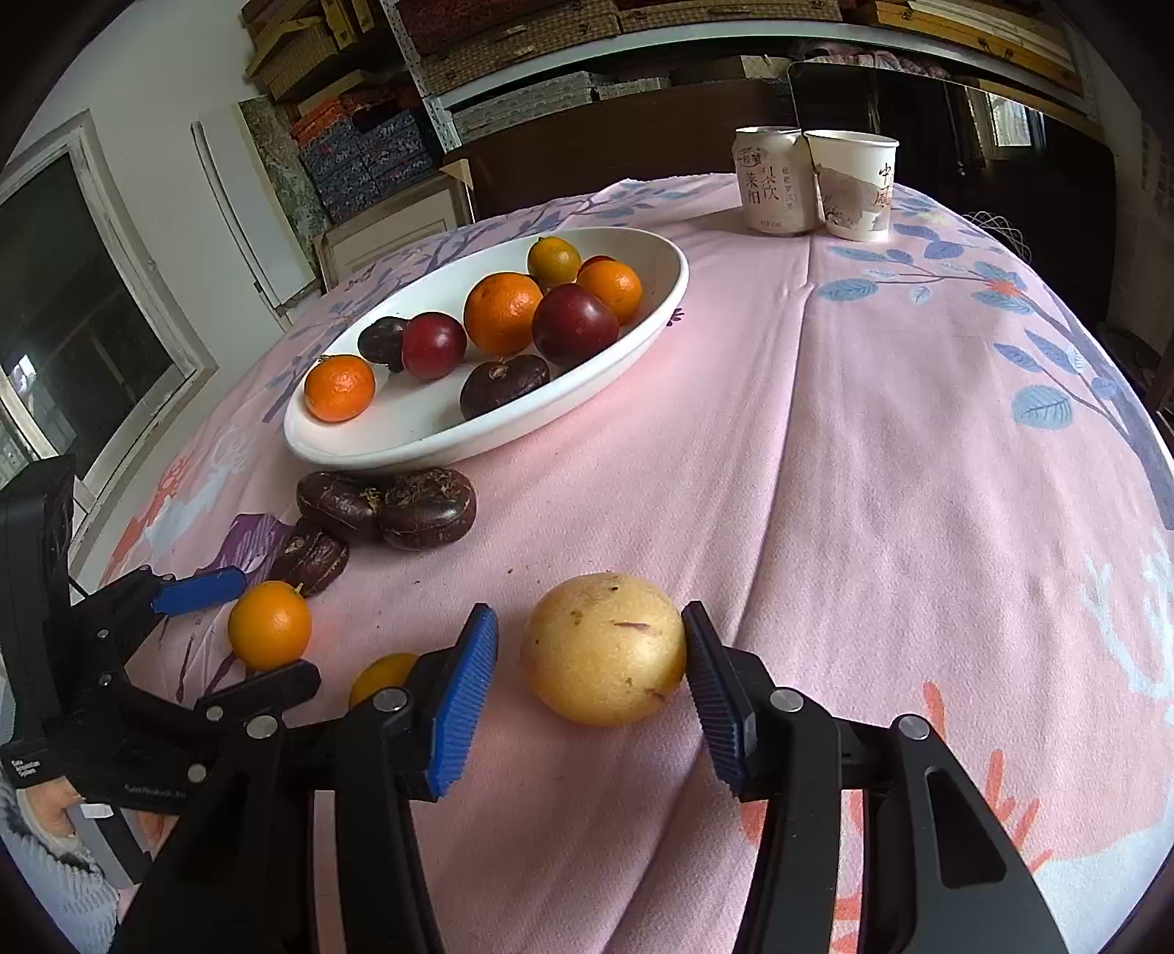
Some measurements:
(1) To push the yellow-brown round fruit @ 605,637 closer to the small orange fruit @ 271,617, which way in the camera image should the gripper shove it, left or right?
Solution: left
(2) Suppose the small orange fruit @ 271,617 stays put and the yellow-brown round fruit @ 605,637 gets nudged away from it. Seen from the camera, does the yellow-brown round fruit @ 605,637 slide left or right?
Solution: right
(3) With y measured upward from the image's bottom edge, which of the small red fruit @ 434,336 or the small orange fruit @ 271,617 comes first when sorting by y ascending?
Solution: the small orange fruit
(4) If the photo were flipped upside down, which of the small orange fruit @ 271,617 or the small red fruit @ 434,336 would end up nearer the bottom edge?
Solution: the small red fruit
